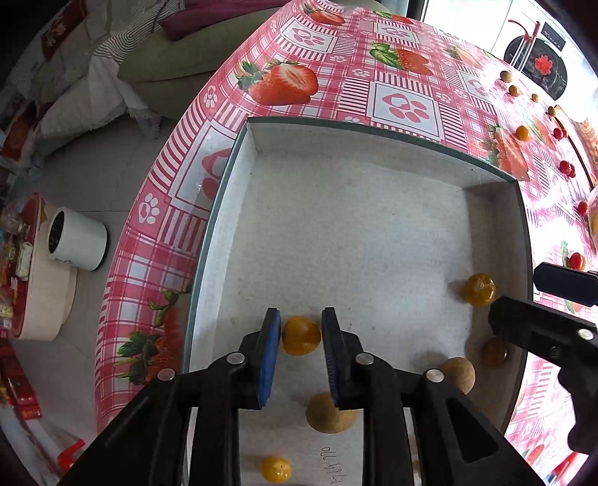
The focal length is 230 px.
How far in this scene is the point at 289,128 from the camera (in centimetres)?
13.3

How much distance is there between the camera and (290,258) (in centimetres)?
14.1

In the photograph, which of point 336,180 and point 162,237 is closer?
point 162,237

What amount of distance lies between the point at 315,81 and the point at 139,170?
3.508ft

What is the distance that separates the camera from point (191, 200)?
14.1cm

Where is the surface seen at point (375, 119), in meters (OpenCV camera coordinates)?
(0.065, -0.120, 0.170)

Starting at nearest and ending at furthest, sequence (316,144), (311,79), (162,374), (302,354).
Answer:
1. (162,374)
2. (302,354)
3. (316,144)
4. (311,79)

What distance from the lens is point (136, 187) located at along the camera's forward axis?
83.9 cm

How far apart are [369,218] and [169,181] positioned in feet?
0.432

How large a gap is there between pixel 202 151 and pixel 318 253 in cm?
10.9

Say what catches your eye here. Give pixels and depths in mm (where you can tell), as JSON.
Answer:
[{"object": "small orange fruit", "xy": [301, 335], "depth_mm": 114}, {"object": "shallow white tray", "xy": [239, 157], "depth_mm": 132}, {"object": "white cup", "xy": [77, 239]}]

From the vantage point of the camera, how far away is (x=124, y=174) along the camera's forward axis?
86.7 centimetres

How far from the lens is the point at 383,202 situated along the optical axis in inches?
5.75

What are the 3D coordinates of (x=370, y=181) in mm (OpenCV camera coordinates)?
(49, -51, 150)

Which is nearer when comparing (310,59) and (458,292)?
(458,292)

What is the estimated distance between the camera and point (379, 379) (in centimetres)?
6.6

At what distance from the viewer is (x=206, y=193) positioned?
0.485 ft

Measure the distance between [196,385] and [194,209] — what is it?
114 mm
